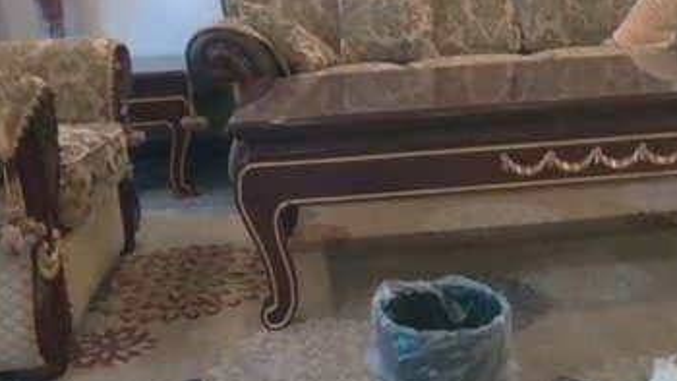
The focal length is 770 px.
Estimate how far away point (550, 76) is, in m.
2.096
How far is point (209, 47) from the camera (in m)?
2.802
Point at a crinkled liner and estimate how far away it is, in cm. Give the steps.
Location: (424, 368)
Edges: (376, 343), (509, 343)
Apparent size = 509 − 376 = 133 px
Real size ≈ 21.3 cm
Distance = focal length × real size / apparent size = 770 × 21.3 / 133 = 123.3 cm
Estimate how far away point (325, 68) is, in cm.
299.0
